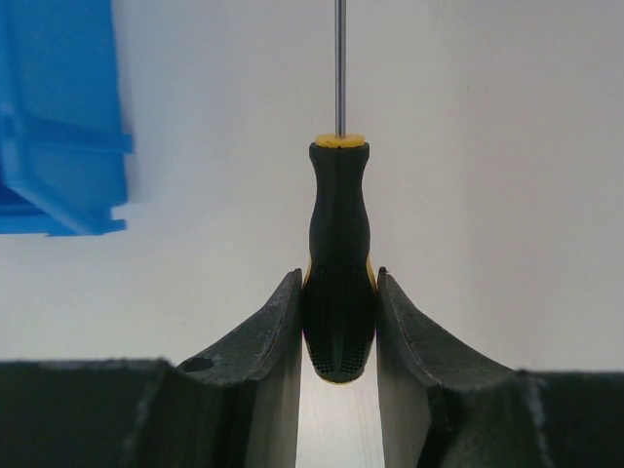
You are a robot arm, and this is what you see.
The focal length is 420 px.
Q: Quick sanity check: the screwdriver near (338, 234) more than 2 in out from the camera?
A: Yes
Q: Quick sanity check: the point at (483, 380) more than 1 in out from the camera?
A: Yes
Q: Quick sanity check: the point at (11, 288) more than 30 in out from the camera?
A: No
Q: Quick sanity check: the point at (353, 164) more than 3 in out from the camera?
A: Yes
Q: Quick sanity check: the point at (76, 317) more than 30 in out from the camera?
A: No
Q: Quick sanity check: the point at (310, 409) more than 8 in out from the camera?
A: Yes
